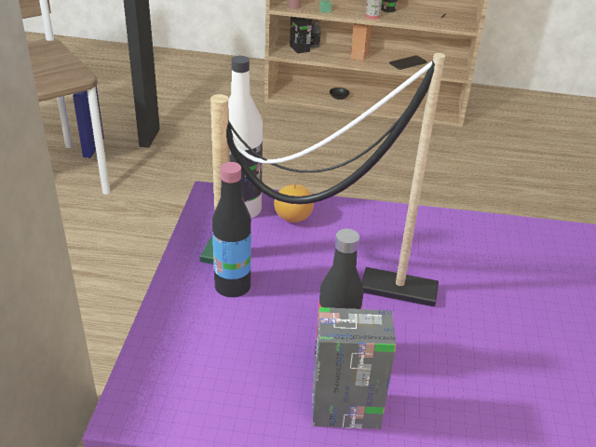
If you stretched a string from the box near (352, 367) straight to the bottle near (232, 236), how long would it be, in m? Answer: 0.30
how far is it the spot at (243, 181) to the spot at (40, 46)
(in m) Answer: 1.65
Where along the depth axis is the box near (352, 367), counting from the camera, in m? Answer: 0.89
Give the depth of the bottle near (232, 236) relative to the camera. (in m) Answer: 1.08
